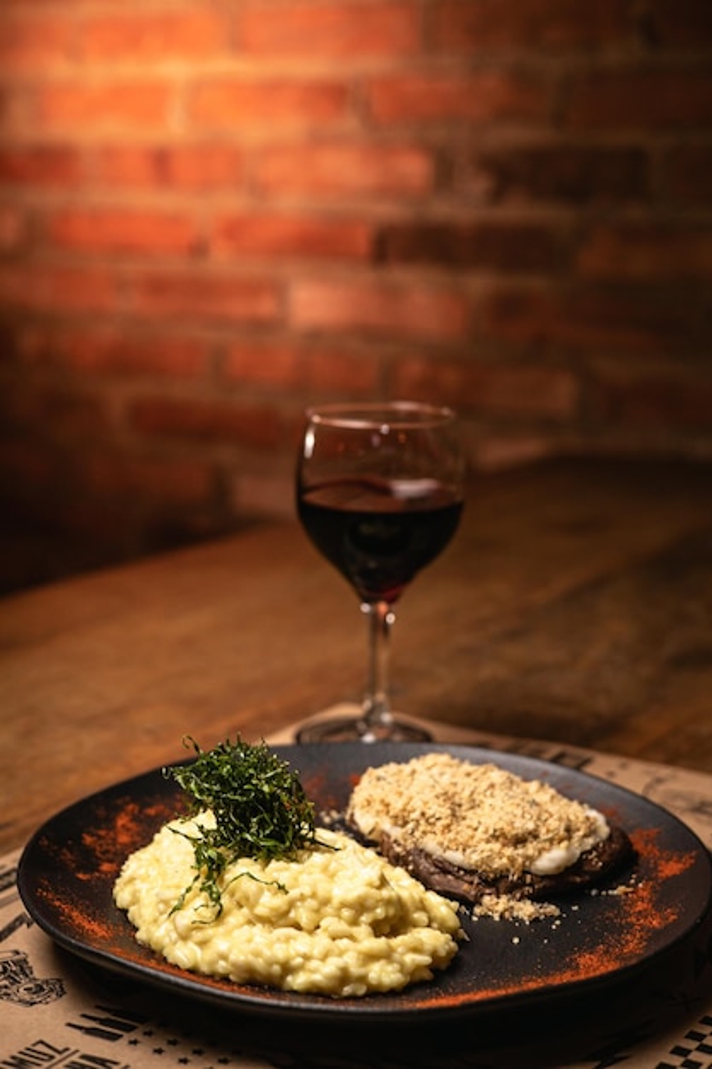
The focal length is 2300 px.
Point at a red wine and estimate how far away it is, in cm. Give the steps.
Position in the image: (379, 530)
Edges: (304, 528), (455, 530)
Apparent size = √((455 − 304)² + (530 − 528)²) = 151 px
Physical size ≈ 7.4 cm
Distance = focal length × physical size / apparent size = 2300 × 7.4 / 151 = 112.7 cm
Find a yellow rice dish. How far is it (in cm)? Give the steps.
Position in the image: (289, 916)
Edges: (115, 892), (460, 936)
Apparent size = √((460 − 115)² + (936 − 892)²) = 348 px
Physical size ≈ 12.6 cm
Distance = focal length × physical size / apparent size = 2300 × 12.6 / 348 = 83.3 cm
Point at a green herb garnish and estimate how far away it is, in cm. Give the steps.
Position in the image: (243, 810)
Edges: (219, 914), (248, 743)
Apparent size = √((248 − 219)² + (914 − 743)²) = 173 px
Physical size ≈ 6.6 cm
Distance = focal length × physical size / apparent size = 2300 × 6.6 / 173 = 87.7 cm
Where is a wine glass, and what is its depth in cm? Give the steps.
Position in the image: (379, 525)
Edges: (366, 740), (386, 402)
Apparent size = √((386 − 366)² + (740 − 402)²) = 339 px
Physical size ≈ 16.7 cm
Distance = focal length × physical size / apparent size = 2300 × 16.7 / 339 = 113.3 cm
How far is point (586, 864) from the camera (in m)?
0.92
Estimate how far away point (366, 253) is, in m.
2.46
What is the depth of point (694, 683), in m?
1.27
